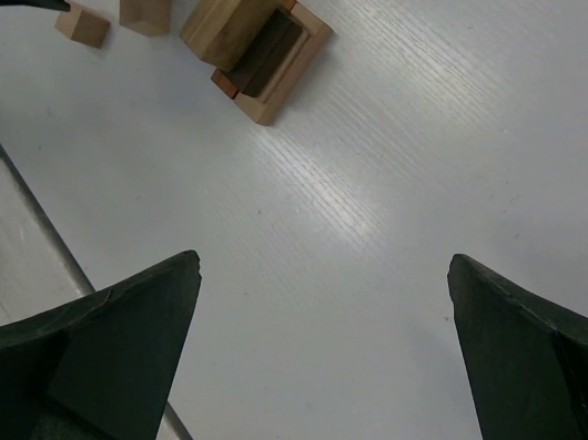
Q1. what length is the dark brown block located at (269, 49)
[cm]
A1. 6.0

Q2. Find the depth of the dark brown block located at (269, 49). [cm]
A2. 29.3

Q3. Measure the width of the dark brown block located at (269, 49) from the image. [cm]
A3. 2.3

